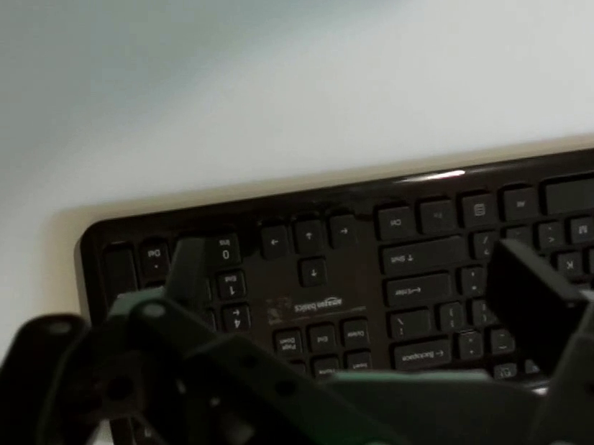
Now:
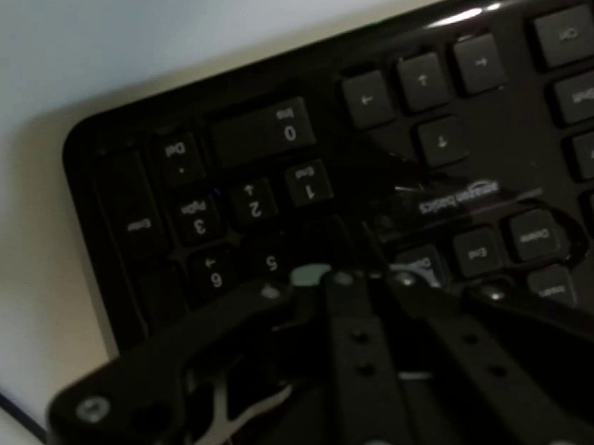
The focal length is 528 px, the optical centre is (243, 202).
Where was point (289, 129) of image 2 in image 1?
[225, 251]
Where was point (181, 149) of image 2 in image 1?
[158, 253]
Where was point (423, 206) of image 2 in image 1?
[297, 307]
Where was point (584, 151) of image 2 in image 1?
[392, 290]
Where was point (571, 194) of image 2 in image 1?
[381, 312]
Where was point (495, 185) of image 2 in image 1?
[340, 300]
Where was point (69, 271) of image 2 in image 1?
[71, 309]
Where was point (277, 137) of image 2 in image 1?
[217, 256]
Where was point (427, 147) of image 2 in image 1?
[304, 274]
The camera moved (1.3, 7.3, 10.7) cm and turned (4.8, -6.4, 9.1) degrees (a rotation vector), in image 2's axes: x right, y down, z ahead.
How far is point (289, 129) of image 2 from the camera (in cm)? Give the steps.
Match in image 1: (225, 251)
Lens distortion: small
Corrected for the turn = (225, 251) rotated by (-4.8, 6.4, -9.1) degrees = (296, 294)
Parallax in y = 294 - 129 = 165 px
Pixels from centre = 294 - 202 = 92 px
Depth = (focal length * move down - pixels from centre * move ahead) / parallax = (528 * 7.3 - 92 * 10.7) / 165 = (3854.4 - 984.4) / 165 = 2870 / 165 = 17.4 cm
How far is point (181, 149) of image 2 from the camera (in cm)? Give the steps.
Match in image 1: (158, 253)
Lens distortion: small
Corrected for the turn = (158, 253) rotated by (-4.8, 6.4, -9.1) degrees = (229, 305)
Parallax in y = 305 - 149 = 156 px
Pixels from centre = 305 - 202 = 103 px
Depth = (focal length * move down - pixels from centre * move ahead) / parallax = (528 * 7.3 - 103 * 10.7) / 156 = (3854.4 - 1102.1) / 156 = 2752.3 / 156 = 17.6 cm
